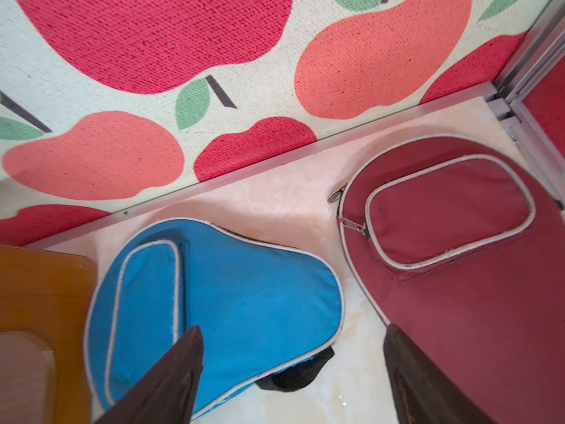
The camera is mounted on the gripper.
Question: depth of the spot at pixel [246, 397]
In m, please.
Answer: Close to 0.249 m.

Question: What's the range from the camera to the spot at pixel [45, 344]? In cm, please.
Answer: Somewhere near 25.3 cm.

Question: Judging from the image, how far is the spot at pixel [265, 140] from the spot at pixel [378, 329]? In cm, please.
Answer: Just about 24.6 cm.

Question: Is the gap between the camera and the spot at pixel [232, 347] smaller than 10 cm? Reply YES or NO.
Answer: NO

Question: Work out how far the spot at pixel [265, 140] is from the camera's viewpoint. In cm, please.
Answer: Maybe 31.6 cm.

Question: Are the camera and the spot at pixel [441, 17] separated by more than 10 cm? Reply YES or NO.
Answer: YES

